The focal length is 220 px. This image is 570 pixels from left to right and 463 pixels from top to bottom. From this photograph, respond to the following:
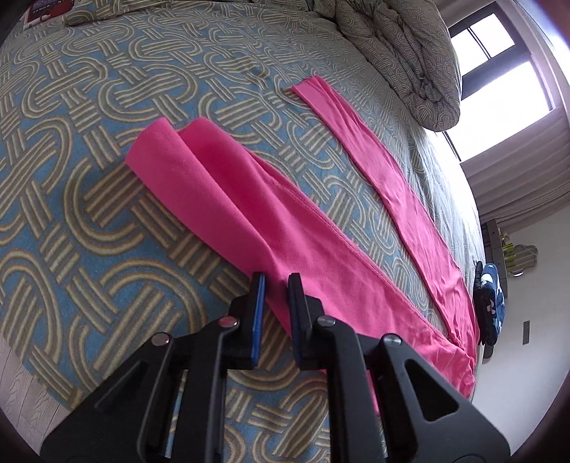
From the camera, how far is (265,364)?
0.375ft

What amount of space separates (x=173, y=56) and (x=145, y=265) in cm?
20.3

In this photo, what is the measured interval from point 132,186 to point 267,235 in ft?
0.293

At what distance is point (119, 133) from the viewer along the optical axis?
108 mm

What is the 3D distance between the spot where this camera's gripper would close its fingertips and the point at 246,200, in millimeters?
54

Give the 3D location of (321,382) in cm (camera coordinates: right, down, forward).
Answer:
(3.3, 11.3, 12.7)

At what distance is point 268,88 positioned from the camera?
0.212 m

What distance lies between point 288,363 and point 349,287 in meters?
0.080

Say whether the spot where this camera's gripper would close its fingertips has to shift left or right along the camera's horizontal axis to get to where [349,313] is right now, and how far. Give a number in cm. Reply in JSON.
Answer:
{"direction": "right", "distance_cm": 6.0}

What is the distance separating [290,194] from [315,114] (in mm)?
143

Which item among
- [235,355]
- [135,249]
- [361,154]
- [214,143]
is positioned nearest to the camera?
[235,355]

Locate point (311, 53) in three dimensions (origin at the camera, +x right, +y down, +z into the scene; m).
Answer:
(0.071, -0.338, 0.330)

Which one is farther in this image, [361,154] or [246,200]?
[361,154]

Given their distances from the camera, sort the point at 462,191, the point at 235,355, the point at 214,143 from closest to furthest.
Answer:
the point at 235,355 < the point at 214,143 < the point at 462,191

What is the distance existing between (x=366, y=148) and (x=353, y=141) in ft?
0.104

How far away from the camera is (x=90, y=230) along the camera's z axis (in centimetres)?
8.6

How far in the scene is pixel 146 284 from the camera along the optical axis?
0.096m

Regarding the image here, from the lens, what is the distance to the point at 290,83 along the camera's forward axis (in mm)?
245

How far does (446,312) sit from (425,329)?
5.55 inches

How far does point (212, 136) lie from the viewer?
131 mm

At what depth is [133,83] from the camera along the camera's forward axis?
0.123 m

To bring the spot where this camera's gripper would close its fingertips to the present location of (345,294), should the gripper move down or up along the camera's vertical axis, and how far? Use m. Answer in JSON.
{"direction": "down", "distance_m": 0.021}

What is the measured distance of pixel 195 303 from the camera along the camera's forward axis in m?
0.107

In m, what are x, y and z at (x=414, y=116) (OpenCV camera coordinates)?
(0.502, -0.395, 0.606)

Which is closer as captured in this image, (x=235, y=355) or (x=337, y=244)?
(x=235, y=355)

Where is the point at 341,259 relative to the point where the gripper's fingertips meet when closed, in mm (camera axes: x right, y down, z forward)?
(54, -7, 42)

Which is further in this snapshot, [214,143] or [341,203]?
[341,203]
